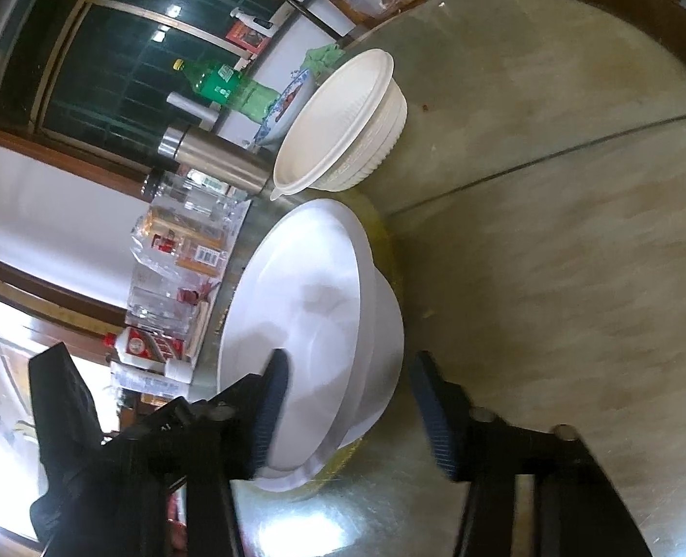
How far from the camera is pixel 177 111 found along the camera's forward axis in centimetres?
127.2

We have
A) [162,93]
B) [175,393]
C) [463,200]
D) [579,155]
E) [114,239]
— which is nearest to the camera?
[579,155]

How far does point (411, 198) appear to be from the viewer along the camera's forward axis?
0.208 m

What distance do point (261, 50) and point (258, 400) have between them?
154.0cm

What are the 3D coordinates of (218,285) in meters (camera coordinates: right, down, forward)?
(-0.210, 0.011, 0.475)

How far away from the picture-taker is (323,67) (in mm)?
504

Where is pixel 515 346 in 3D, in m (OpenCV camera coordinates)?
(0.082, 0.032, 0.123)

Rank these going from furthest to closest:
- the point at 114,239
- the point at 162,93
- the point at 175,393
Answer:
the point at 114,239 > the point at 162,93 > the point at 175,393

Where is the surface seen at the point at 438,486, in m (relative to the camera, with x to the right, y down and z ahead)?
(0.050, 0.110, 0.125)

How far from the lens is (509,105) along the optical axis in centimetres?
16.0

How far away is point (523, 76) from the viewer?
6.02 inches

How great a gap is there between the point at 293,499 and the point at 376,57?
1.209ft

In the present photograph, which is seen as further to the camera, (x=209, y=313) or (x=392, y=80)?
(x=209, y=313)

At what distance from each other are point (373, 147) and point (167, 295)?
19.27 inches

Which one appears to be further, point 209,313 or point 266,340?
point 209,313

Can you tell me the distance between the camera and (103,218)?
129.9 centimetres

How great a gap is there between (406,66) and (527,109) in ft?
0.620

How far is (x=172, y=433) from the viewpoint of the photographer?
6.8 cm

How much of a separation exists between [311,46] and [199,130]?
45.20 inches

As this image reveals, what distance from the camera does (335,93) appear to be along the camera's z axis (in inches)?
9.83

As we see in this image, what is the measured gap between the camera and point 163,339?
0.511m

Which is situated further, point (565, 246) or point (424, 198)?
point (424, 198)

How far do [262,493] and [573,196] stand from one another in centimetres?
35.1
